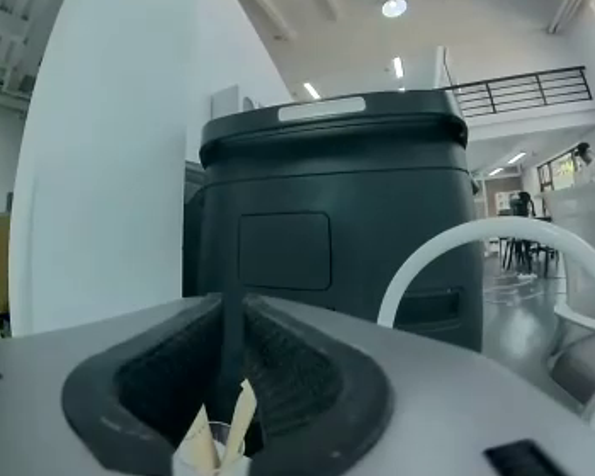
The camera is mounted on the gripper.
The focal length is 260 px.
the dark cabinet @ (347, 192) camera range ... 16.3 in
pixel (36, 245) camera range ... 8.0 in
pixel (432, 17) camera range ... 147.2 in
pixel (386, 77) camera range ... 186.4 in
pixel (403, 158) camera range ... 15.9 in
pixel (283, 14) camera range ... 153.8 in
